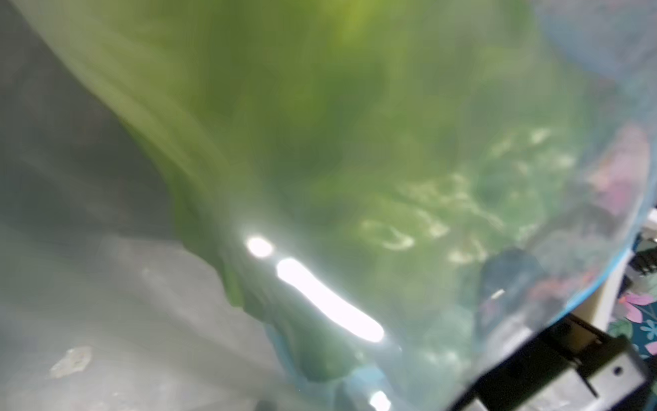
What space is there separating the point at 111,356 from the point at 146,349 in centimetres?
1.4

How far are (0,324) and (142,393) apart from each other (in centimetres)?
5.9

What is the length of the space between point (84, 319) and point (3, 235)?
1.47 inches

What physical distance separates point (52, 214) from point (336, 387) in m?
0.105

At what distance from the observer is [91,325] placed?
0.383 feet

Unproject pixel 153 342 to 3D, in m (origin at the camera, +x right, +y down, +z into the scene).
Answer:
(-0.075, 0.055, 0.138)

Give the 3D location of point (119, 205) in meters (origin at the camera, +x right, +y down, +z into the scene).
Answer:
(-0.081, 0.000, 0.125)

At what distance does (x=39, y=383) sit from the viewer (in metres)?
0.104

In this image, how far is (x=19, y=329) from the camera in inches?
3.90

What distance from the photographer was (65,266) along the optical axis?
0.110m

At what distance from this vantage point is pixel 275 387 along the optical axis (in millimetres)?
179

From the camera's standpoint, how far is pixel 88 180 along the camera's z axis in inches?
4.53

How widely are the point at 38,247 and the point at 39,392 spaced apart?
46mm

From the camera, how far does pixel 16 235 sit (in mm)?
98

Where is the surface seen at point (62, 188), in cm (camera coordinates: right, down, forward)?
(-9.0, -0.5, 10.8)

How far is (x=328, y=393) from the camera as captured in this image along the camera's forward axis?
87mm

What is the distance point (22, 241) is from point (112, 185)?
0.033 meters

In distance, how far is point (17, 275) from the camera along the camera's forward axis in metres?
0.099
